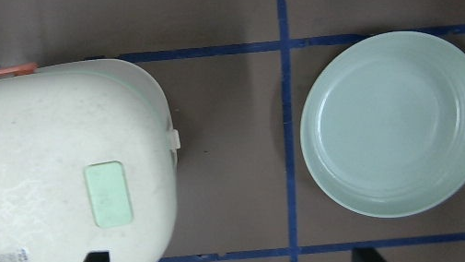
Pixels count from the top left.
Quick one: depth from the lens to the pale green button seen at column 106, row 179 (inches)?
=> ~11.2 inches
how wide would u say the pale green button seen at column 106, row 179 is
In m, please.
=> ~0.025 meters
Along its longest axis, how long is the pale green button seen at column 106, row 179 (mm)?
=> ~45 millimeters
